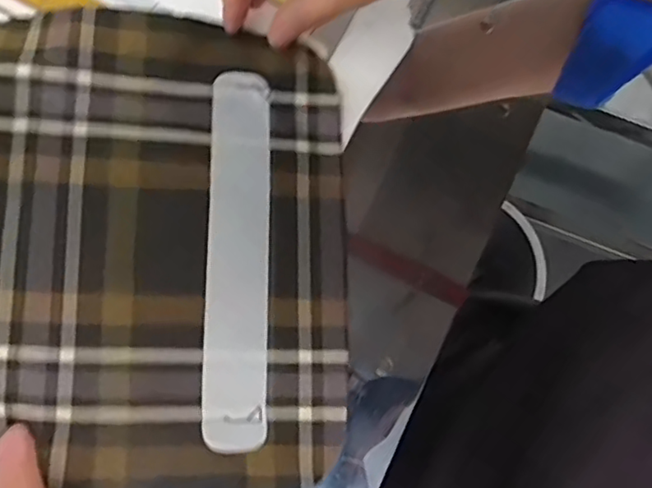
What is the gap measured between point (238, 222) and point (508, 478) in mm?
190

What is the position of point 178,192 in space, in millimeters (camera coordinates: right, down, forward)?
(-75, -26, 309)

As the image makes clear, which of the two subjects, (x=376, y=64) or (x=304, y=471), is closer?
(x=304, y=471)

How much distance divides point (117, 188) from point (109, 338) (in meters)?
0.075

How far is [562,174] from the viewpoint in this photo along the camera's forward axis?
1.322 m

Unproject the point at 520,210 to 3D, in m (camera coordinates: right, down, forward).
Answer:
(0.298, -0.051, 0.952)

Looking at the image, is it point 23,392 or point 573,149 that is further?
point 573,149

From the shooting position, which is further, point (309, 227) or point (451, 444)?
point (451, 444)

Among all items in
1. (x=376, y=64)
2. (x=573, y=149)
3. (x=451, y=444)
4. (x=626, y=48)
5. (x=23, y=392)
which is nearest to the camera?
(x=23, y=392)

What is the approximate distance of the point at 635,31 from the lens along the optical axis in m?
0.534

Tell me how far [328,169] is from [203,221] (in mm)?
74

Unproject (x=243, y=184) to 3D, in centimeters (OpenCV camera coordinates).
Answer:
(-4.3, -3.1, 31.7)

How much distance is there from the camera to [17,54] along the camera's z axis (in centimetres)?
30.9

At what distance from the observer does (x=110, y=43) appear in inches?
12.59

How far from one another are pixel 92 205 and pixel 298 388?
0.136m

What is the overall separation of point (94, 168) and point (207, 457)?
0.499 feet

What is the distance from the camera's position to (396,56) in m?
0.349

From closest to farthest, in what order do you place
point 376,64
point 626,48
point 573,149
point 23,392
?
1. point 23,392
2. point 376,64
3. point 626,48
4. point 573,149

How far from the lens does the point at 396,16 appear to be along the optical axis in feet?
1.182

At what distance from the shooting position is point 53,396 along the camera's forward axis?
280mm

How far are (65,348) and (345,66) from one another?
21.1cm

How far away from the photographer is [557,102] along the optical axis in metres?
0.663

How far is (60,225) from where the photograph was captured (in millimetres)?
299
